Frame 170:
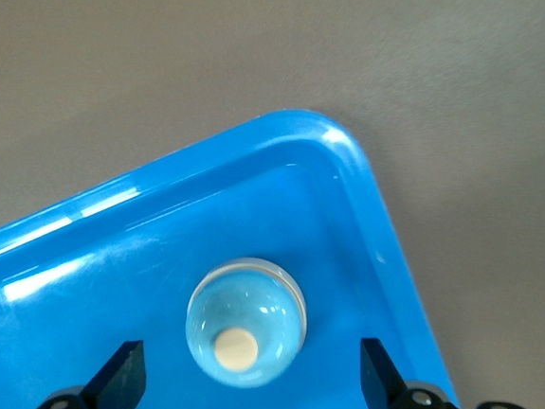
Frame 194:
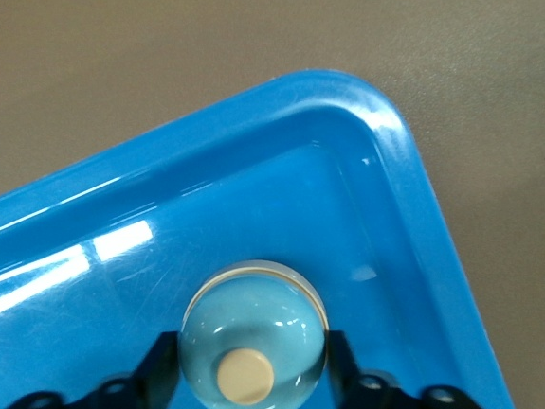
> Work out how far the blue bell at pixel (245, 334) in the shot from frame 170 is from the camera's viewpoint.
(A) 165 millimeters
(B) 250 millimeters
(A)
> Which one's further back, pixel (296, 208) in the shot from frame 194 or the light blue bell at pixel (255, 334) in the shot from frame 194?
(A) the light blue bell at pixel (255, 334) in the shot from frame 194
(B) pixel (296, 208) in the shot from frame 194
(B)
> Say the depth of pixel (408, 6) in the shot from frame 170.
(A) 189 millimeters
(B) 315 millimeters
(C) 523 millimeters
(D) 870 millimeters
(A)
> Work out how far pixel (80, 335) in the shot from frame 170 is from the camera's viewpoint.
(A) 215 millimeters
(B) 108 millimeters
(A)
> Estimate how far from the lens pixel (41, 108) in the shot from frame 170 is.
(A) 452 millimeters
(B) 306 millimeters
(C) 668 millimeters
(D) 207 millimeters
(D)
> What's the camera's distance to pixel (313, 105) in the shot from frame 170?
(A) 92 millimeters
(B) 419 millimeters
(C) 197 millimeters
(C)
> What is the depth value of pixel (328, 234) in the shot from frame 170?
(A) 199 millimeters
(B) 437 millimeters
(A)
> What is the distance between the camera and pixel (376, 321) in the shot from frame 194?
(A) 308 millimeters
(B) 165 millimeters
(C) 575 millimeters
(B)
